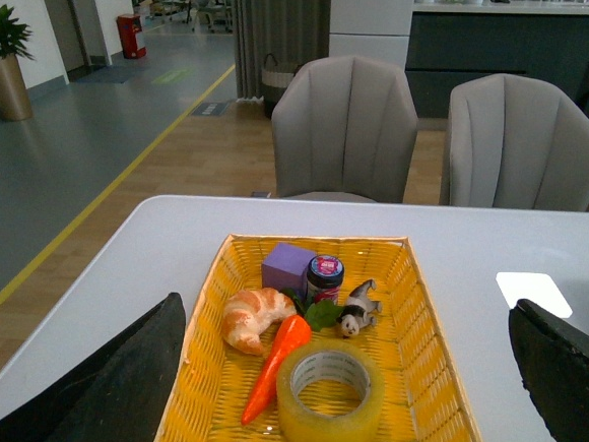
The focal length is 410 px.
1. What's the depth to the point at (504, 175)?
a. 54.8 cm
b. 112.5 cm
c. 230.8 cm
b
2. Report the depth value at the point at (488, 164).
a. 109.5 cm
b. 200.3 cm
a
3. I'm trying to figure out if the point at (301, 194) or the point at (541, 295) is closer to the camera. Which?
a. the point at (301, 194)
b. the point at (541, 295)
b
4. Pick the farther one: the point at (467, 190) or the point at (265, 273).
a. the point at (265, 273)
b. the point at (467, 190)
b
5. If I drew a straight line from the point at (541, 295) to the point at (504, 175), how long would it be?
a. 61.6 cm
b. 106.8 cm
a
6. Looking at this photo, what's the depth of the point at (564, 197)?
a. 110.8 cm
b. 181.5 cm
a
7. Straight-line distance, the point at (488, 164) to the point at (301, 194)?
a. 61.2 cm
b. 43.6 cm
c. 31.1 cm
a
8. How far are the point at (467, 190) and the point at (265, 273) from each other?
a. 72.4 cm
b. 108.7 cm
a
